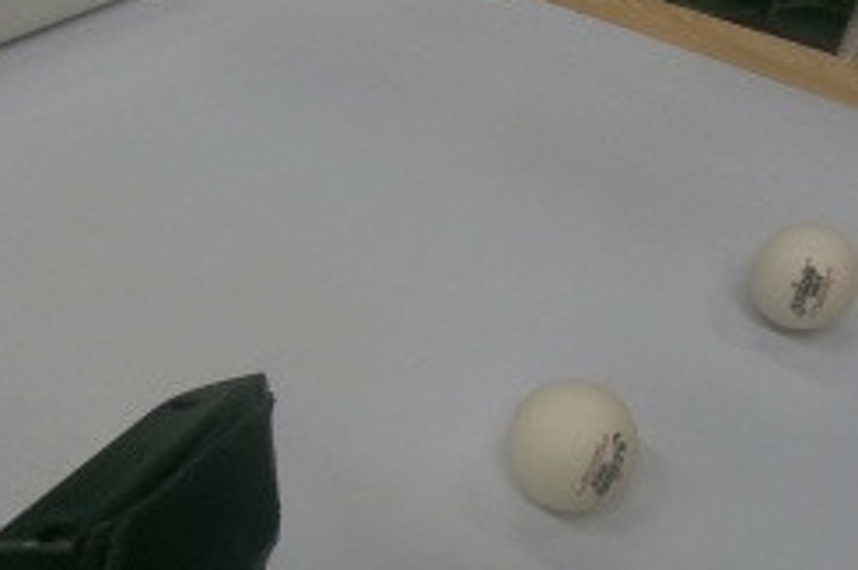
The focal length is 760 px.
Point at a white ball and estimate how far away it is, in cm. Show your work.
Pixel: (572, 435)
Opposite edges: (572, 382), (572, 512)
Apparent span = 512 - 382 = 130 px
Physical span ≈ 3.8 cm
Depth = focal length · physical span / apparent span = 760 · 3.8 / 130 = 22.2 cm
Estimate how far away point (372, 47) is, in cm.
42.8
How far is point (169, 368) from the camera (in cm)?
26.9
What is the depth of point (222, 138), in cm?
36.3
